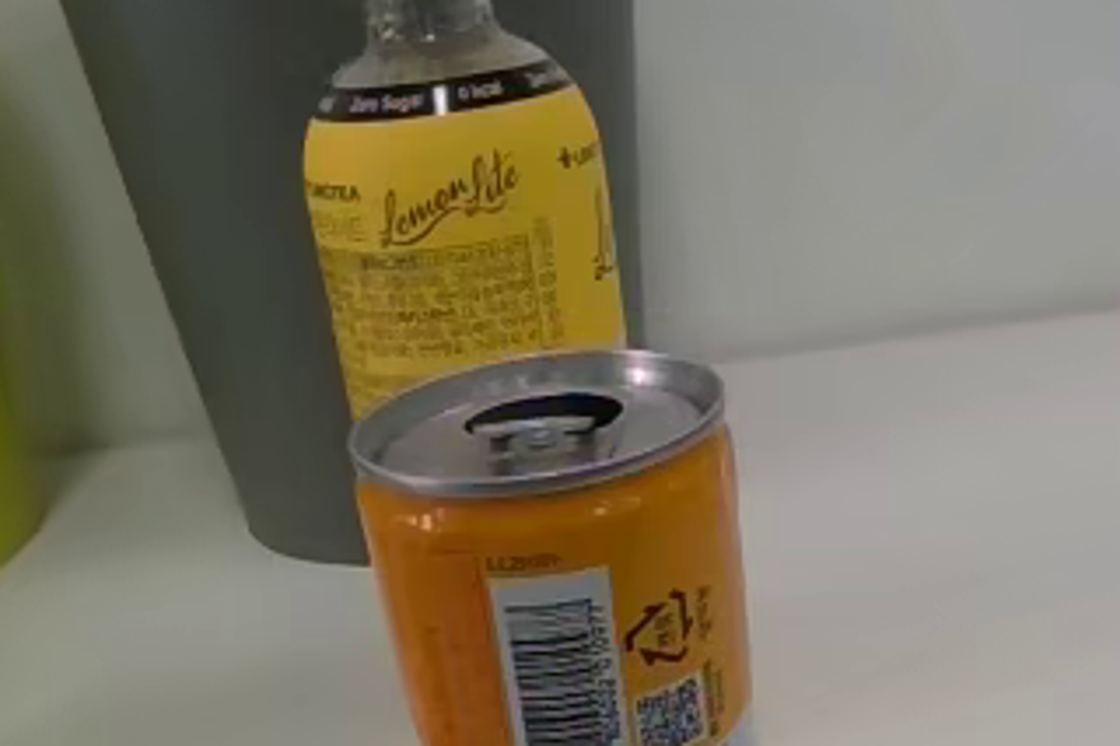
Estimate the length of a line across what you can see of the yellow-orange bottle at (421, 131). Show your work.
True span ≈ 5.7 cm
Edge pixels: (307, 156), (581, 97)
Span in the image = √((581 - 307)² + (156 - 97)²) = 280 px
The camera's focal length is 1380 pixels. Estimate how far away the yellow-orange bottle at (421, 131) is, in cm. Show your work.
Distance from the camera = focal length × true span / span in the image = 1380 × 5.7 / 280 = 28.1 cm
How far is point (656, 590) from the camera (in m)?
0.175
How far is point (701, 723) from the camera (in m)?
0.188
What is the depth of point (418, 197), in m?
0.268
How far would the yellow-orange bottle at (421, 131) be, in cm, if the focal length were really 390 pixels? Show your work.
Distance from the camera = focal length × true span / span in the image = 390 × 5.7 / 280 = 7.9 cm
